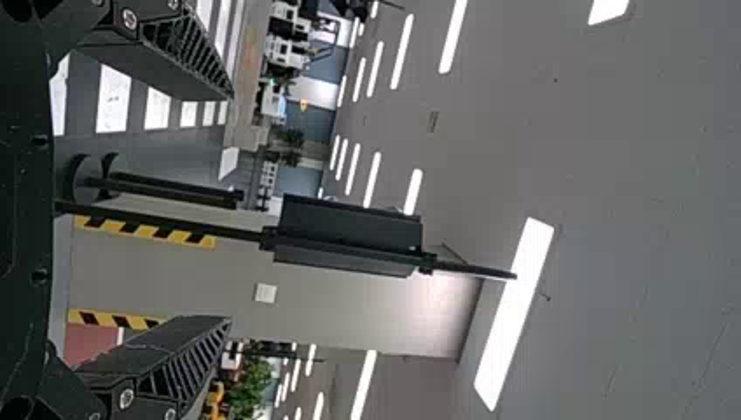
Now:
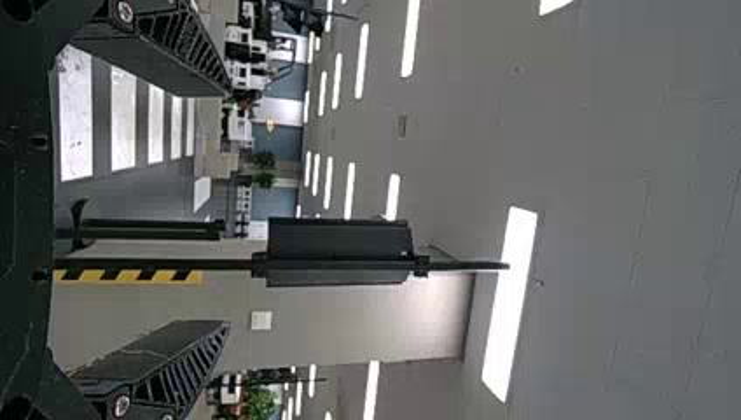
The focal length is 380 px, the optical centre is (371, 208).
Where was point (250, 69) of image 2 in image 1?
[291, 46]
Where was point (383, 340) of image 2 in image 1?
[382, 331]
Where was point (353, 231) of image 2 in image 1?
[365, 219]
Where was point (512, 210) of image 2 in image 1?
[529, 221]
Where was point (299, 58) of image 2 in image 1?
[341, 41]
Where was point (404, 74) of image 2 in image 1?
[442, 70]
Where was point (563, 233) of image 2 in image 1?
[577, 251]
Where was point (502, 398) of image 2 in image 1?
[491, 406]
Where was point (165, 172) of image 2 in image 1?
[195, 137]
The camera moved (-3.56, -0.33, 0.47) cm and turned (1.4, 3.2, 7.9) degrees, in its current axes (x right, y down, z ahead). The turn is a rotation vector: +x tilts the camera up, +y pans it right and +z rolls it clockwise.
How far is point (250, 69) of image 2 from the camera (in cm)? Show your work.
In image 1: (291, 46)
Lens distortion: small
With the camera's turn undone = (291, 46) rotated by (-1.4, -3.2, -7.9) degrees = (248, 69)
Disparity in x = 248 - 250 = -2 px, too small to triangulate
Depth ≈ 874.6 cm
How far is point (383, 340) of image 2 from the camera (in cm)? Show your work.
In image 1: (382, 331)
Lens distortion: small
With the camera's turn undone = (382, 331) rotated by (-1.4, -3.2, -7.9) degrees = (378, 340)
Disparity in x = 378 - 383 = -5 px, too small to triangulate
Depth ≈ 268.1 cm
